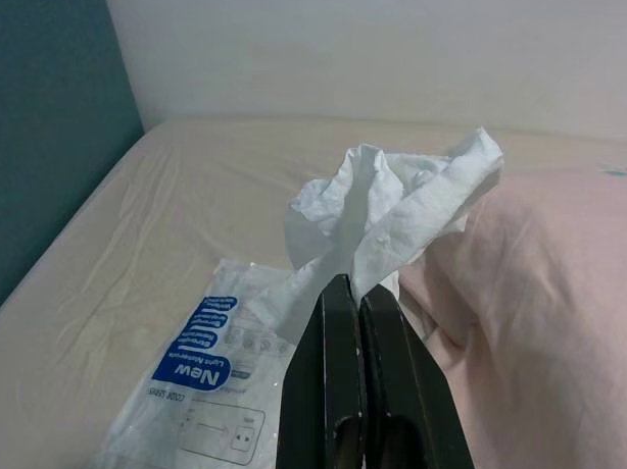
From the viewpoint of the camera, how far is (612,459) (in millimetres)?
273

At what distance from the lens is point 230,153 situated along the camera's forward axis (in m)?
0.813

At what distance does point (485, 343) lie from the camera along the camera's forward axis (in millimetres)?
398

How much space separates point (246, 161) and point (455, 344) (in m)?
0.516

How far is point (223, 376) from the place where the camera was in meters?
0.445

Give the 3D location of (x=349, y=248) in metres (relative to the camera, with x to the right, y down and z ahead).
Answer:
(0.011, 0.004, 0.120)

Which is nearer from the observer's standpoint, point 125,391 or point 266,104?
point 125,391

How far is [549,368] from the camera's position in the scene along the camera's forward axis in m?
0.325

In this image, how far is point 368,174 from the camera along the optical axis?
0.405 feet

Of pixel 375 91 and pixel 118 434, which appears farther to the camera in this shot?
pixel 375 91

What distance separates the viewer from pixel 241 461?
1.250 feet

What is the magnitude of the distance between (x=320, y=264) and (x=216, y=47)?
0.807 metres

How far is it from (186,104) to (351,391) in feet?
3.015

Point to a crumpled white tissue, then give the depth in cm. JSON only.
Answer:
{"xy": [389, 211], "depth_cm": 10.3}

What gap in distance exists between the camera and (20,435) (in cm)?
43.2

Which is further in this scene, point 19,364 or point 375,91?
point 375,91

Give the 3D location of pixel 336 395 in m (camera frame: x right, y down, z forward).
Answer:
(0.004, 0.025, 0.066)

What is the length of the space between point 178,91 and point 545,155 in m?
0.751
